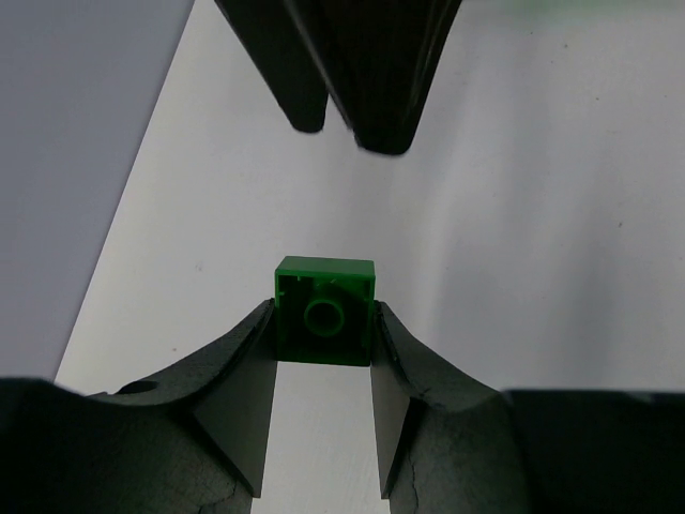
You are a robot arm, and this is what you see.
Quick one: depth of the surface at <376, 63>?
The surface at <376, 63> sits 0.092 m from the camera.
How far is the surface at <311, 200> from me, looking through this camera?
Relative to the camera, the surface at <311, 200> sits at a depth of 0.394 m.
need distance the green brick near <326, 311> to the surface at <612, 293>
Taking depth into account, the green brick near <326, 311> and the surface at <612, 293> are 0.245 m apart.
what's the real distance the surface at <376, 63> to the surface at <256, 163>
Straight-line distance, the surface at <376, 63> to the surface at <256, 163>: 0.356 m.
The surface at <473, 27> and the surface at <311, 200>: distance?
The Euclidean distance from the surface at <473, 27> to the surface at <311, 200> measures 0.219 m.
